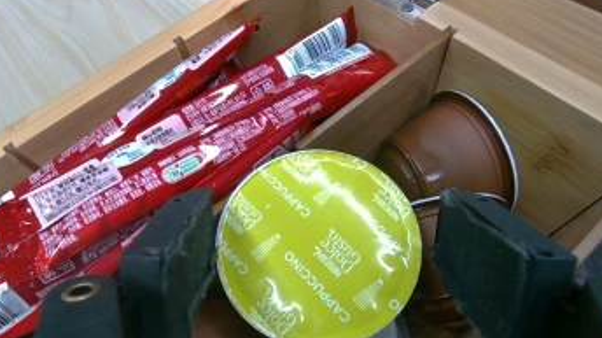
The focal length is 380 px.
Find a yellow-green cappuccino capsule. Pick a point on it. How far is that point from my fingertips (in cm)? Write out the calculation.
Where the fingertips would meet: pixel (321, 209), depth ≈ 11.2 cm
Yellow-green cappuccino capsule: pixel (321, 244), depth ≈ 8.3 cm
Ahead = object depth − fingertip depth = 8.3 − 11.2 = -2.9 cm
Right of the fingertips ≈ -0.2 cm
Down from the fingertips ≈ 0.6 cm
Total distance = √(ahead² + right² + down²) = √((-2.9)² + (-0.2)² + 0.6²) = 3.0 cm
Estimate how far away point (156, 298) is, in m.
0.06
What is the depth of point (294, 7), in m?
0.17
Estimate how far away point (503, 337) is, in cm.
6.6
